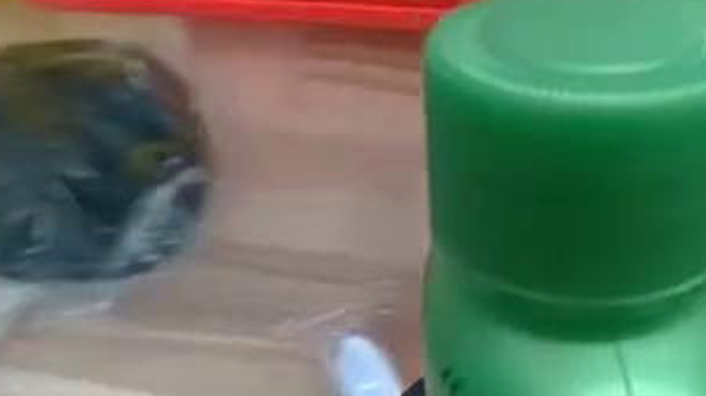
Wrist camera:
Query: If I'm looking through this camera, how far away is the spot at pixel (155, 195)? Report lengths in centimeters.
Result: Around 23.8 centimetres
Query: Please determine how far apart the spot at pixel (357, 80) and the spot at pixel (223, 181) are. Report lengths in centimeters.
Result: Around 5.2 centimetres
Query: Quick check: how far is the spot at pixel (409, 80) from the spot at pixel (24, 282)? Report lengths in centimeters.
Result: Around 13.6 centimetres
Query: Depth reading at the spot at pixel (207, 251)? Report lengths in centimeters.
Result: Around 24.8 centimetres
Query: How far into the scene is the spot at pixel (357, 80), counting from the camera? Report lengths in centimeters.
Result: Around 23.8 centimetres
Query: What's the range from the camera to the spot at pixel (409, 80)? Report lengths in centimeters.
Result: Around 23.4 centimetres
